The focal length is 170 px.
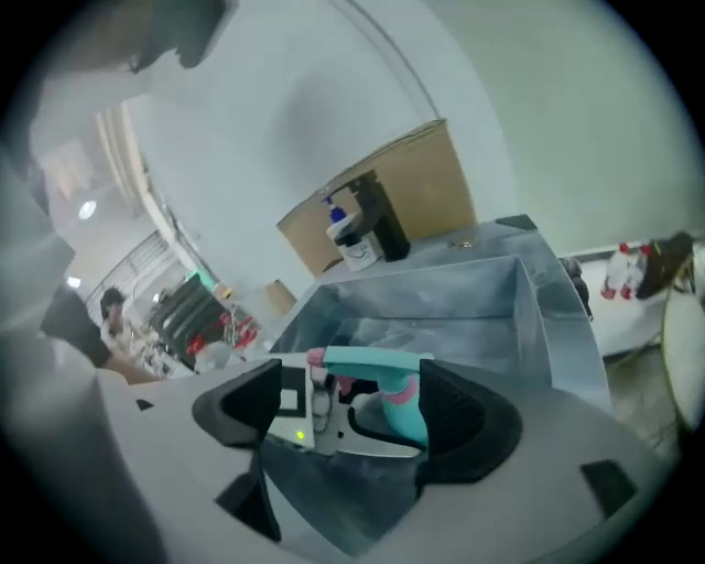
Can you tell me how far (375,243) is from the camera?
1.189 ft

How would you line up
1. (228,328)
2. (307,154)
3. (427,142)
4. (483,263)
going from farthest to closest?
(228,328) → (307,154) → (427,142) → (483,263)

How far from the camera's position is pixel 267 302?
1095 mm

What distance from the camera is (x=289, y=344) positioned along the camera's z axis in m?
0.351

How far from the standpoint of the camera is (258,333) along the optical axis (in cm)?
77.8

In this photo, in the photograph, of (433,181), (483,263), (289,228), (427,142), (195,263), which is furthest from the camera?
(195,263)

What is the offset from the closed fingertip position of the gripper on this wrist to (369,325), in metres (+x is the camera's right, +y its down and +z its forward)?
(0.057, 0.069, 0.309)

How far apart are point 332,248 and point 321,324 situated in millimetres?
250

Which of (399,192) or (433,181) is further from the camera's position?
(399,192)

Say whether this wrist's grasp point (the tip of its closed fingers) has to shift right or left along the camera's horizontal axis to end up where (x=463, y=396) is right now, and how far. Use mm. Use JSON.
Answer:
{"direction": "right", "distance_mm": 47}

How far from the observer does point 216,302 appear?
100.4 centimetres

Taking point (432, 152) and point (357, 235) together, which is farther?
point (432, 152)

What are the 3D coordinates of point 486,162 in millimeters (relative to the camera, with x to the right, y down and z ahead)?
(238, -202, 206)

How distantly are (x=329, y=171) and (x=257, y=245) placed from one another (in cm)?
60.6

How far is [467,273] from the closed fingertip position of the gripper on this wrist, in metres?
0.229

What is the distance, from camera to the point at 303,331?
0.385 m

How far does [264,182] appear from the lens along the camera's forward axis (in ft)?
1.655

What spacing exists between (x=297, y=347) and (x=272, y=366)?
1.089 feet

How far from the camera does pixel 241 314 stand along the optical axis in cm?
98.7

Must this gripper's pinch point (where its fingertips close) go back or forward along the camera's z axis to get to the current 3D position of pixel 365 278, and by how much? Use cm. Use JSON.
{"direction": "forward", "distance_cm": 23.3}

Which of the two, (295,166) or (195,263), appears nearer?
(295,166)

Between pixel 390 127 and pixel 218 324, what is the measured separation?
137.0 centimetres

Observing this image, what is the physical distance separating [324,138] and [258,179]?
32.2 cm

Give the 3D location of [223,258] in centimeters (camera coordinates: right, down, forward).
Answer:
(-110.6, -17.0, 124.0)

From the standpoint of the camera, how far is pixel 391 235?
0.986 ft

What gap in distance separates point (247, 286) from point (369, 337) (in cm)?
138.7

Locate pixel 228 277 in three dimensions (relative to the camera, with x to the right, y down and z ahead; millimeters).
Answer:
(-1267, -8, 1513)
